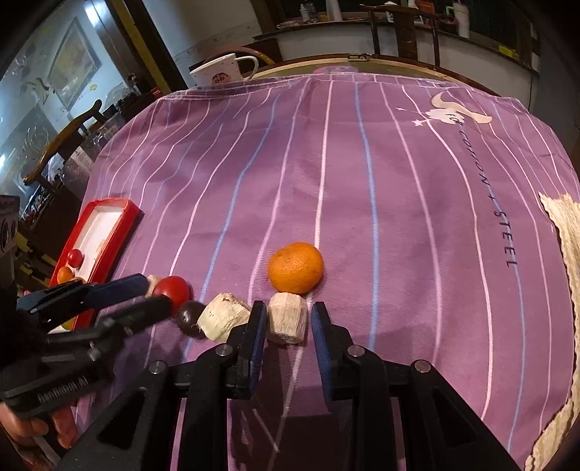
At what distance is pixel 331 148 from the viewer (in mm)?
206

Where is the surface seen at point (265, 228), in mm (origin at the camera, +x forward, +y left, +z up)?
(179, 17, 17)

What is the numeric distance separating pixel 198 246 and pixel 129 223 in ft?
0.42

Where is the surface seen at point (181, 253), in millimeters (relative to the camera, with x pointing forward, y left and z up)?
(192, 97, -4)

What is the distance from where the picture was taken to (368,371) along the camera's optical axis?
0.214 ft

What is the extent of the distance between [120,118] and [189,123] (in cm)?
29.6

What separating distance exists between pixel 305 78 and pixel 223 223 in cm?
32.1

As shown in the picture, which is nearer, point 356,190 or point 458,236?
point 458,236

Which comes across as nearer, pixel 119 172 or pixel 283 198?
pixel 283 198

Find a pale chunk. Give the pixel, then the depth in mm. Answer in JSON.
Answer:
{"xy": [288, 318], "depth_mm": 117}

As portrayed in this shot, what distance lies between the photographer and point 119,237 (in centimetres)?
21.6

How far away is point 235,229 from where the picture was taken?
18.7cm

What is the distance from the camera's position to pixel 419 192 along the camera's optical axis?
0.16 m

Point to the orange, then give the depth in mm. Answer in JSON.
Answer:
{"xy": [295, 267], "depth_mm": 127}

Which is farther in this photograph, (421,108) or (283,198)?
(421,108)

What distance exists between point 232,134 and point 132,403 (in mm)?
323

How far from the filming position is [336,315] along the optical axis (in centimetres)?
13.2

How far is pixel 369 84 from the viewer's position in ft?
0.93

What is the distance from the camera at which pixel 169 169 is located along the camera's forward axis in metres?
0.28
